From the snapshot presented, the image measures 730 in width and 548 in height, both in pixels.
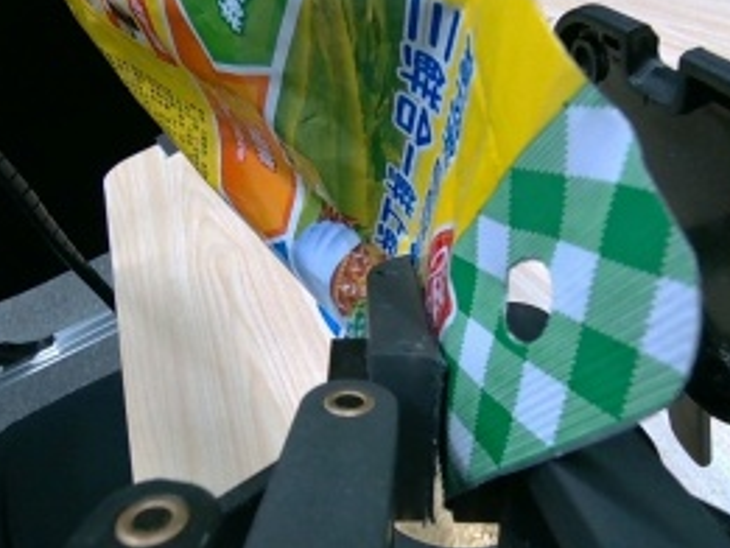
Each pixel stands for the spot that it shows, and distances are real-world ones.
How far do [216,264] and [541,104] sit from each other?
332 mm

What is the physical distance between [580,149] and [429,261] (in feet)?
0.121

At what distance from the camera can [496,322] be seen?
0.245 feet

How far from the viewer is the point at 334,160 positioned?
12.9cm

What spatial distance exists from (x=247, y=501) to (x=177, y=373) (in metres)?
0.265

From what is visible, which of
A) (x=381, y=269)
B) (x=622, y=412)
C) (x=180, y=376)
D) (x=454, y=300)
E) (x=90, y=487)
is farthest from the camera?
(x=90, y=487)

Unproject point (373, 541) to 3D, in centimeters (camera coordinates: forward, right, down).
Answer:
(5.3, 0.1, 2.3)

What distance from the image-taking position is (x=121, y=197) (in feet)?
1.589

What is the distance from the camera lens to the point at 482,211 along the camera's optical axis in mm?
76

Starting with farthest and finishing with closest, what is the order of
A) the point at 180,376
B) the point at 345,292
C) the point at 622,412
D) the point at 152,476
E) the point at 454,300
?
the point at 180,376, the point at 152,476, the point at 345,292, the point at 454,300, the point at 622,412

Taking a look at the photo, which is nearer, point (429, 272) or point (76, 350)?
point (429, 272)

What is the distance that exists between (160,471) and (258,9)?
0.217 meters

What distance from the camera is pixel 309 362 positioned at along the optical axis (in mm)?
295

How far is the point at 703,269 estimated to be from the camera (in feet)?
0.356

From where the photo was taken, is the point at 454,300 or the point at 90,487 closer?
the point at 454,300

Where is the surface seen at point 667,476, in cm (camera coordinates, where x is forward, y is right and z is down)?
(6.2, 3.1, 2.1)

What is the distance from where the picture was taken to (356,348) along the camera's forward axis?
0.314 feet

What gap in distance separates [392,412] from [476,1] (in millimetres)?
50

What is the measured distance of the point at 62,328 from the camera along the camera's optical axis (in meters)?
1.436

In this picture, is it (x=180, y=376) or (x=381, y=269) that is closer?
(x=381, y=269)

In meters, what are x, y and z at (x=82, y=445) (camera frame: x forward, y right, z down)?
(0.407, -0.189, 0.115)

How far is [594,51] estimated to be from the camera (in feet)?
0.380

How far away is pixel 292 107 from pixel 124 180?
41.1cm
